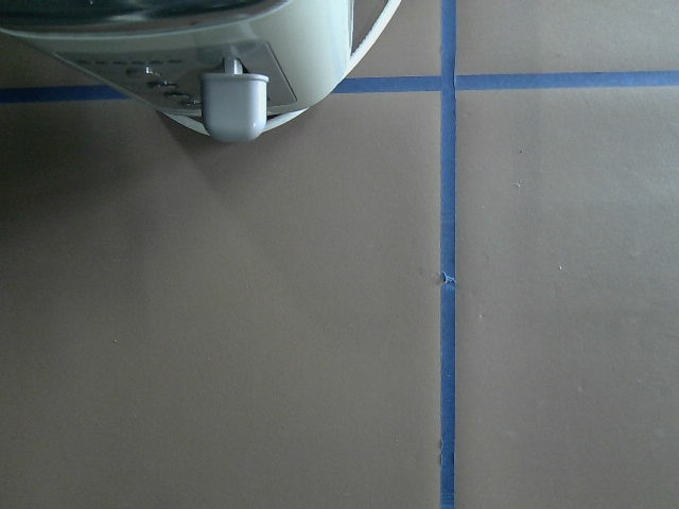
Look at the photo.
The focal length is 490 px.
(1) What's the z-distance of point column 169, row 355 from the camera?
Solution: 35 centimetres, roughly.
(2) So how far is point column 265, row 165 from point column 660, row 299?
Solution: They're about 29 centimetres apart.
(3) quick q: point column 38, row 386 under 80 centimetres from the cam? (yes/no)
Solution: Yes
(4) If I'm looking through this camera, how far away is point column 660, row 299?
Solution: 34 centimetres.
(5) Let me know the depth of point column 14, row 297.
Solution: I'd say 35 centimetres.
(6) Please tell me the depth of point column 430, row 34 as seen from the camera.
Solution: Roughly 33 centimetres from the viewpoint.
(7) Give the depth of point column 265, row 165 relative to the camera.
Solution: Looks like 34 centimetres.
(8) Report the depth value at point column 246, row 158.
Solution: 34 centimetres or so.
